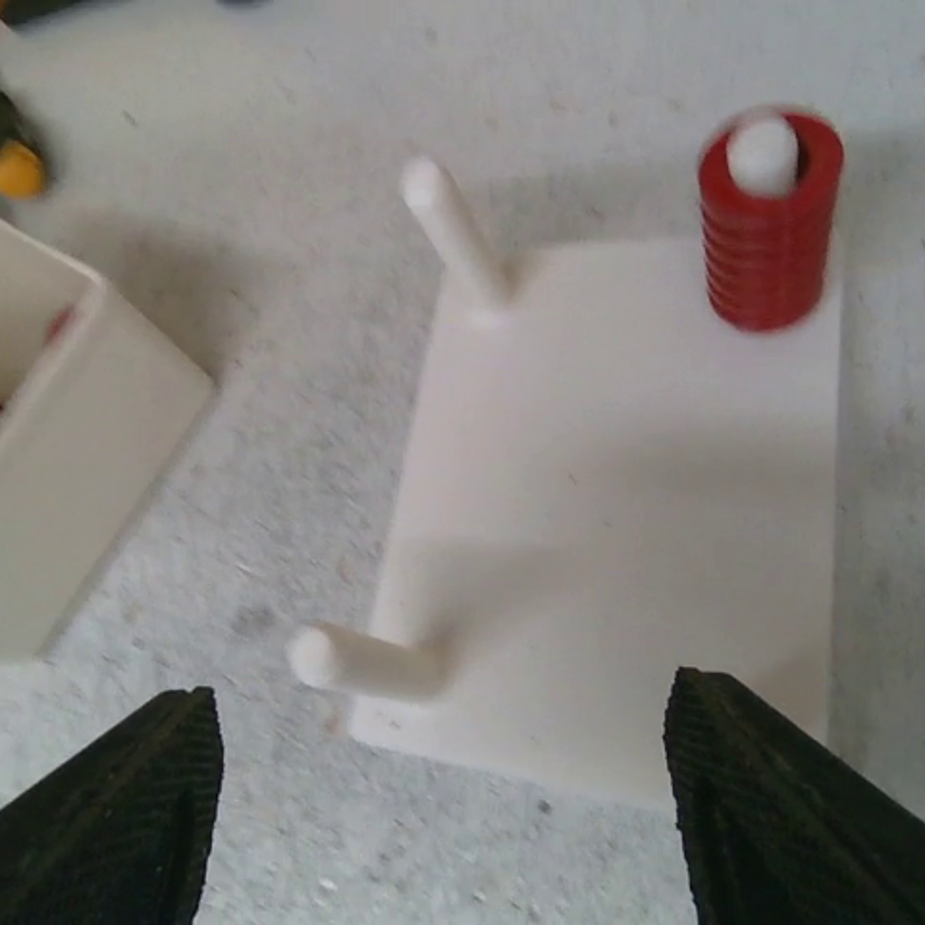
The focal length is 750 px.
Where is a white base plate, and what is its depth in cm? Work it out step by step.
Pixel: (613, 519)
Endpoints: (405, 467), (831, 556)
Span in pixels = √((831 − 405)² + (556 − 467)²) = 435 px
Physical span ≈ 12.3 cm
Distance = focal length × physical span / span in pixels = 750 × 12.3 / 435 = 21.2 cm
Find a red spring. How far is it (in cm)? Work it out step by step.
Pixel: (767, 245)
Endpoints: (702, 221), (831, 221)
Span in pixels = 831 − 702 = 129 px
Physical span ≈ 2.8 cm
Distance = focal length × physical span / span in pixels = 750 × 2.8 / 129 = 16.3 cm
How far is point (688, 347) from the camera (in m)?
0.220
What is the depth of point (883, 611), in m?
0.183
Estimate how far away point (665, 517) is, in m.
0.199
